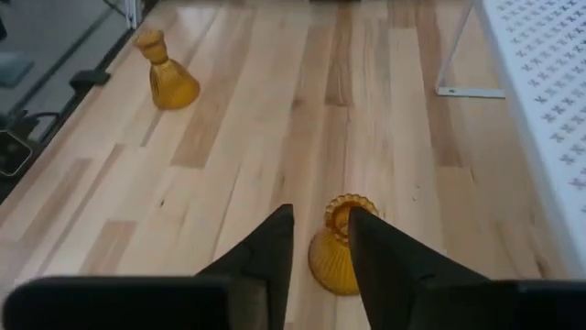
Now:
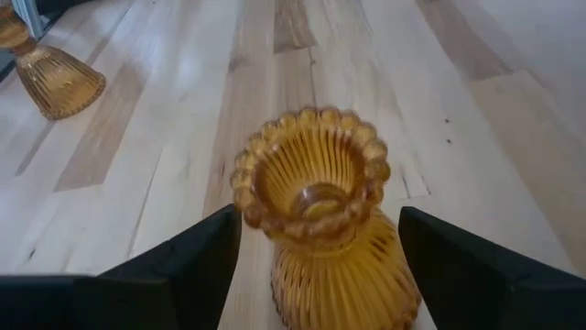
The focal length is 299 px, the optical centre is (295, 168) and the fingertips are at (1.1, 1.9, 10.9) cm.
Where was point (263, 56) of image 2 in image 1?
[316, 103]
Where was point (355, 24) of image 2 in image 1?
[382, 98]
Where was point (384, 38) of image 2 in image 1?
[397, 116]
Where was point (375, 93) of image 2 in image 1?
[383, 156]
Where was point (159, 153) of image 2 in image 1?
[242, 157]
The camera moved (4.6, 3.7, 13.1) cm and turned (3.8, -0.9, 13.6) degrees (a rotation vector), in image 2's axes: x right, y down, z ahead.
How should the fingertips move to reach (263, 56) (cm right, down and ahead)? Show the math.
Same point in image 1: (316, 103)
Lens distortion: small
Without the rotation = (316, 103) rotated by (-3.8, 0.9, -13.6) degrees = (307, 120)
Shift in y = 120 - 56 = 64 px
Pixels from centre = 120 - 168 = -48 px
Depth = (focal length * move down - pixels from centre * move ahead) / shift = (299 * 3.7 - (-48) * 13.1) / 64 = (1106.3 - (-628.8)) / 64 = 1735.1 / 64 = 27.1 cm
Right of the camera = (x - centre x) * depth / focal length = (263 - 295) * 27.1 / 299 = -2.9 cm
Down from the camera = (y - centre y) * depth / focal length = (56 - 168) * 27.1 / 299 = -10.2 cm
Offset = (right, down, depth) - fingertips = (-2.9, -10.2, 27.1) - (1.1, 1.9, 10.9) = (-4.0, -12.1, 16.2) cm
Between the fingers? no
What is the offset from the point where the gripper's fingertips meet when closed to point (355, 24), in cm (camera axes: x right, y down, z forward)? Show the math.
Same point in image 1: (382, 98)
Lens distortion: small
Without the rotation = (382, 98) rotated by (-3.8, 0.9, -13.6) degrees = (369, 99)
Shift in y = 99 - 24 = 75 px
Pixels from centre = 99 - 168 = -69 px
Depth = (focal length * move down - pixels from centre * move ahead) / shift = (299 * 3.7 - (-69) * 13.1) / 75 = (1106.3 - (-903.9)) / 75 = 2010.2 / 75 = 26.8 cm
Right of the camera ≈ 5.5 cm
Down from the camera ≈ -13.0 cm
Offset = (right, down, depth) - fingertips = (5.5, -13.0, 26.8) - (1.1, 1.9, 10.9) = (4.4, -14.9, 15.9) cm
Between the fingers? no
